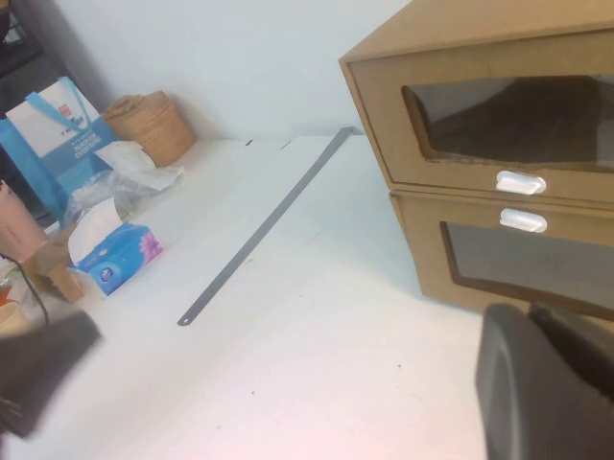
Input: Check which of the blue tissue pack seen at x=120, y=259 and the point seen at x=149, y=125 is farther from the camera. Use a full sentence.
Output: Between the blue tissue pack seen at x=120, y=259 and the point seen at x=149, y=125, the one lying at greater depth is the point seen at x=149, y=125.
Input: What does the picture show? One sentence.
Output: A white tabletop with a thin grey metal strip lying on it, a brown cabinet with two white handles on the right, and a tissue pack, bags and other items on the left.
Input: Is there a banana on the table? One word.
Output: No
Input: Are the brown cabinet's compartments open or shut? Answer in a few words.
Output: Both shut
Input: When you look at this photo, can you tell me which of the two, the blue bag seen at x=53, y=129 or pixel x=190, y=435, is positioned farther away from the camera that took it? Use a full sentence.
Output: Of the pair the blue bag seen at x=53, y=129 and pixel x=190, y=435, the one farther out is the blue bag seen at x=53, y=129.
